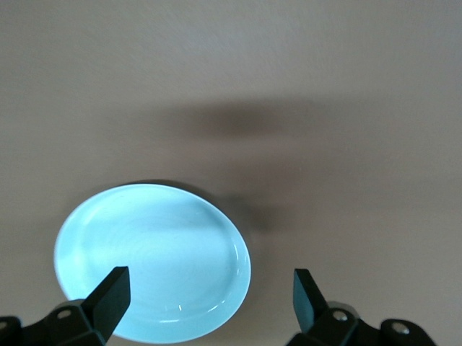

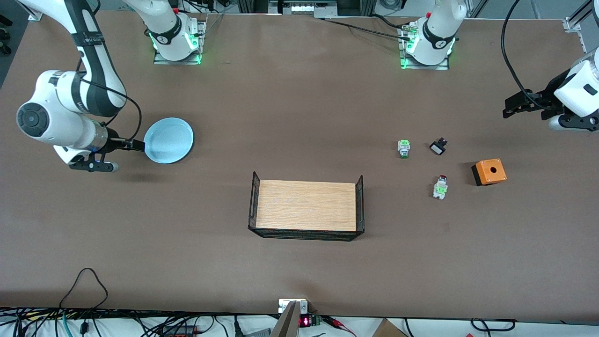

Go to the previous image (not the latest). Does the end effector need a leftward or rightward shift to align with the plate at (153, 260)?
left
